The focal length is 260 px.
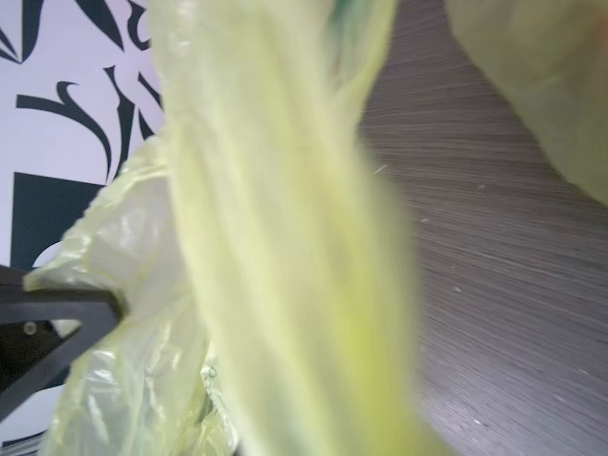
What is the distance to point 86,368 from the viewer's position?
11.0cm

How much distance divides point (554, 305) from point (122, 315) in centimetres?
23.6

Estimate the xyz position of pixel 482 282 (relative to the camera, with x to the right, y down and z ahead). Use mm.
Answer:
(122, 35, 184)

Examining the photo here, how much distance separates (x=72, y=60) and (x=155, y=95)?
13.4cm

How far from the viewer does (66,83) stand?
0.419 meters

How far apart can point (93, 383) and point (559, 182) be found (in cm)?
26.7

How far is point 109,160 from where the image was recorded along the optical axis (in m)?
0.487

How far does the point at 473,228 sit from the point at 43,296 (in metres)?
0.246

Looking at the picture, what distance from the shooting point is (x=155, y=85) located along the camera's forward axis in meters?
0.509

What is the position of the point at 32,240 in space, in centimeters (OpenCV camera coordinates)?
(-50.0, 2.1, 43.4)

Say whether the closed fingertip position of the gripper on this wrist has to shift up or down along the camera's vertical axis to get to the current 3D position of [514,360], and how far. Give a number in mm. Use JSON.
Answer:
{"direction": "down", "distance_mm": 26}

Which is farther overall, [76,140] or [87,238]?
[76,140]

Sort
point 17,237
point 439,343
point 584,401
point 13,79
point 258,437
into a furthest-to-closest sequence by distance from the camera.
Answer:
point 17,237
point 13,79
point 439,343
point 584,401
point 258,437

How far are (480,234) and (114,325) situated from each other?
0.738 ft

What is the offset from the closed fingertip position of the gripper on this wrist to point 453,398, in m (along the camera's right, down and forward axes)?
(0.113, 0.063, 0.097)

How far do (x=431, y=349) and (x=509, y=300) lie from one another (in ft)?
0.207

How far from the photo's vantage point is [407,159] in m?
0.222

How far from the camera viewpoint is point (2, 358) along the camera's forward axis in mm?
105

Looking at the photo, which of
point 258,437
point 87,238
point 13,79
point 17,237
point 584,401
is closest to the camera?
point 258,437

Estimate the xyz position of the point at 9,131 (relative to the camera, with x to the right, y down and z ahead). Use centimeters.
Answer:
(-48.4, -14.8, 38.6)

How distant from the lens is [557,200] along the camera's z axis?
0.161 metres

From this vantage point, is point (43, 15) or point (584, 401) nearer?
point (584, 401)

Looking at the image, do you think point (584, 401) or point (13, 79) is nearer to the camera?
point (584, 401)

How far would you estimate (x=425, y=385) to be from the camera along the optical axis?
0.673ft

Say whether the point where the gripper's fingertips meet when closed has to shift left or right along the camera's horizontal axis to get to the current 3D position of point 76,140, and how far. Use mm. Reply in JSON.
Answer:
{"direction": "left", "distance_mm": 417}

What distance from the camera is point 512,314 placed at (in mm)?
172

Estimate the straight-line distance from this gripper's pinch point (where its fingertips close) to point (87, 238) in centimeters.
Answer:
10.5
